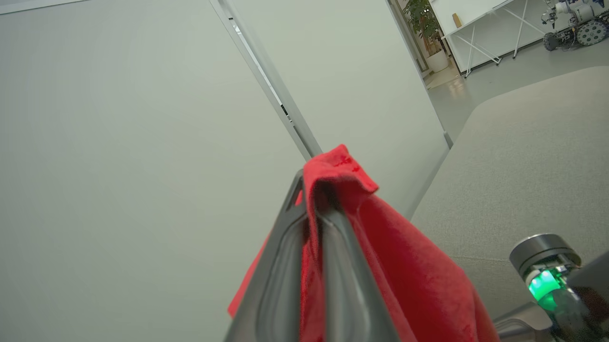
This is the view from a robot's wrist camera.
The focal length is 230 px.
Of point (127, 45) and point (431, 84), the camera is farther from point (431, 84).
The distance of point (497, 117) from point (471, 28) is about 349 cm.
Between point (497, 117) and point (471, 28), the one closer to the camera is point (497, 117).
Point (509, 69) and point (417, 111) sit about 272 cm from each other.
The additional distance from the camera to point (509, 69), beyond point (378, 52), is 173 cm.
Along the camera's viewing axis, point (417, 111) is 127 cm out.
